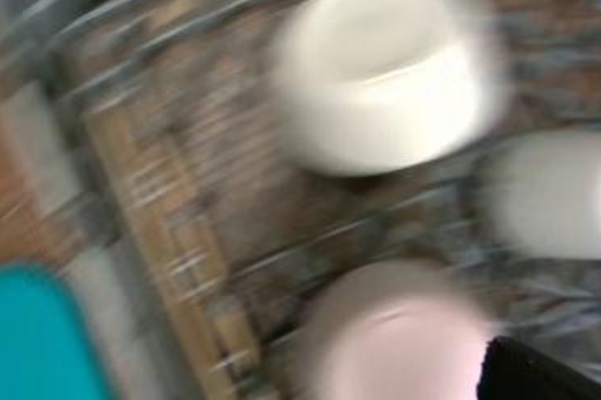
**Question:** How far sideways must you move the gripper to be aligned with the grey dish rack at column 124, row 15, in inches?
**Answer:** Approximately 2.9 in left.

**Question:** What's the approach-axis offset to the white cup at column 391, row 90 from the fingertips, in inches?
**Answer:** 6.7 in more.

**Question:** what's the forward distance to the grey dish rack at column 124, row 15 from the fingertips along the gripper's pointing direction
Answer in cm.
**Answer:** Approx. 30.8 cm.

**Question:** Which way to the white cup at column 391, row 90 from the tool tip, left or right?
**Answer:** Confirmed: right.

